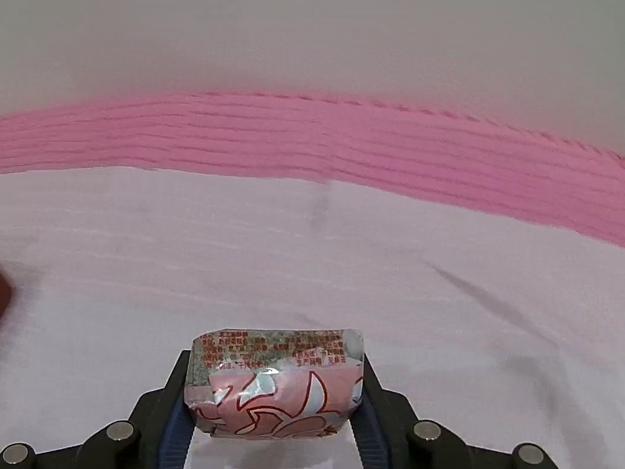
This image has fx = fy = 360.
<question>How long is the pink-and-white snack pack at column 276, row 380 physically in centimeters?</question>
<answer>4.9 cm</answer>
